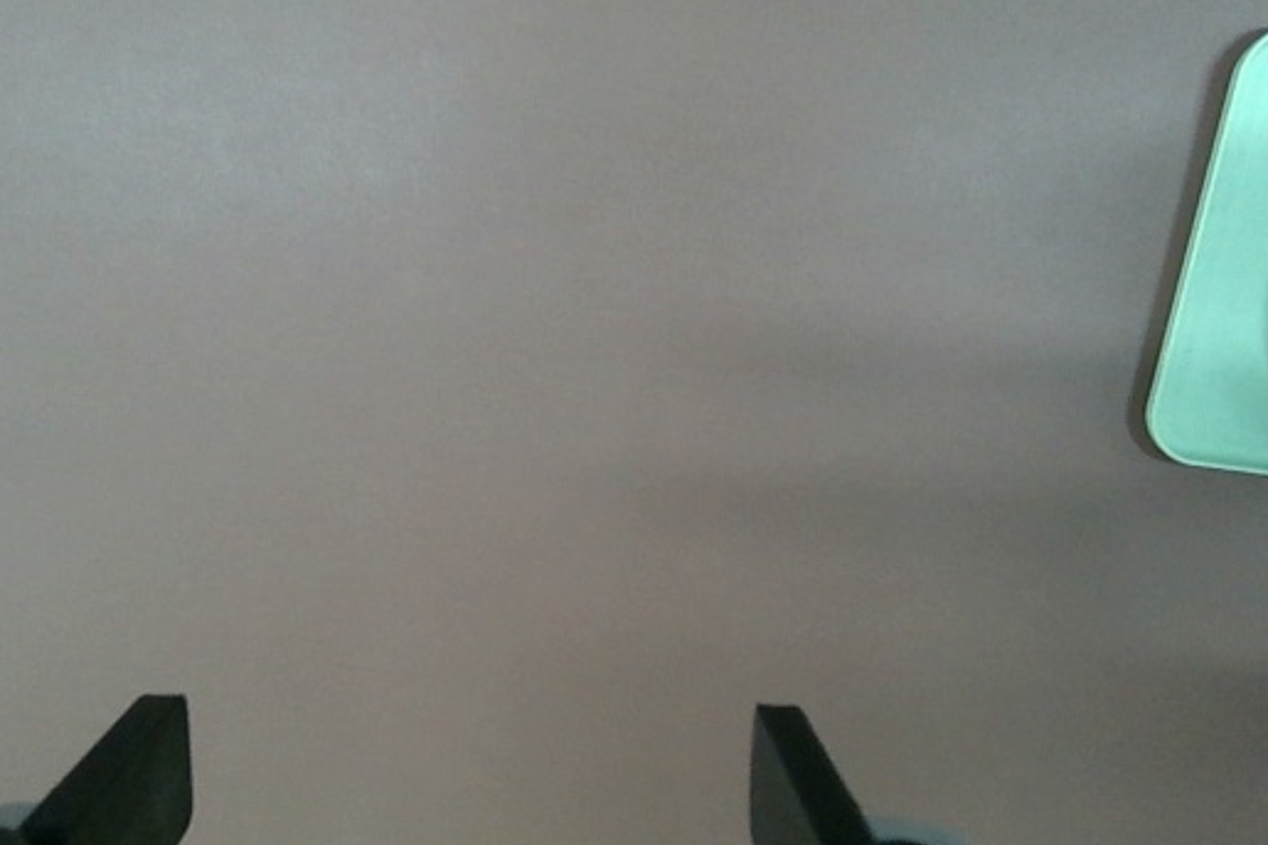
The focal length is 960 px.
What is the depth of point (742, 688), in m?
0.639
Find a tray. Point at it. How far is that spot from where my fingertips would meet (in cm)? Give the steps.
Where the fingertips would meet: pixel (472, 758), depth ≈ 16.4 cm
Tray: pixel (1244, 289), depth ≈ 58.3 cm
Forward = object depth - fingertip depth = 58.3 - 16.4 = 41.9 cm
Right of the fingertips ≈ 45.0 cm
Down from the fingertips ≈ -12.9 cm
Total distance = √(forward² + right² + down²) = √(41.9² + 45.0² + (-12.9)²) = 62.8 cm
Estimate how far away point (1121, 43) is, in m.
0.563
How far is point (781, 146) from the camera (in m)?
0.577
